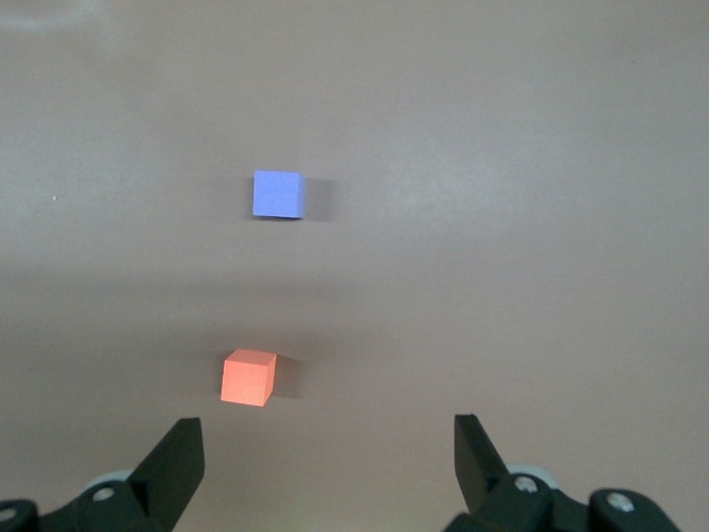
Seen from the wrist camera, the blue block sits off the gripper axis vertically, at 11.4 centimeters up.
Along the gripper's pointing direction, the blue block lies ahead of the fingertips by 42.5 centimeters.
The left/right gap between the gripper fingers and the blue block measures 8.9 centimeters to the left.
